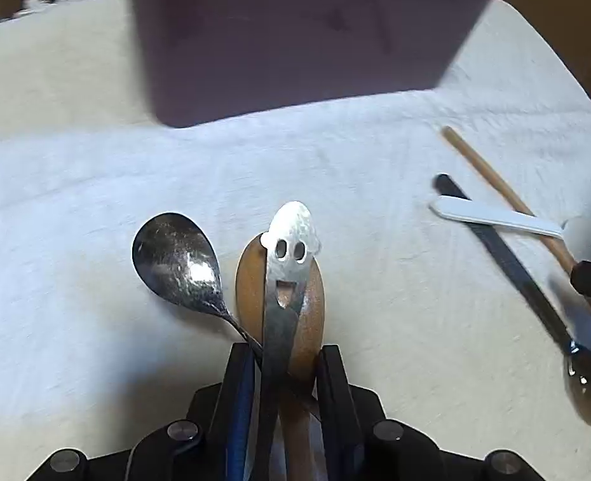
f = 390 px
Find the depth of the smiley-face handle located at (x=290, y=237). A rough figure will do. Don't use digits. One hundred twenty-three millimetres
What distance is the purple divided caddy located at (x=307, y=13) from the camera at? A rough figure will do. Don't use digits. One hundred forty-two millimetres
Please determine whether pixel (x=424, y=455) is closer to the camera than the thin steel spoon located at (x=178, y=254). Yes
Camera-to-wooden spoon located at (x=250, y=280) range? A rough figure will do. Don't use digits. One hundred twenty-five millimetres
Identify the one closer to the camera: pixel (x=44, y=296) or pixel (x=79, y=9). Pixel (x=44, y=296)
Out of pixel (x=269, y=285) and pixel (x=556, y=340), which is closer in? Pixel (x=269, y=285)
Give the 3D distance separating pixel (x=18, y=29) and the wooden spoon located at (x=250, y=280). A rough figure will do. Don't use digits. Two hundred sixty-one millimetres
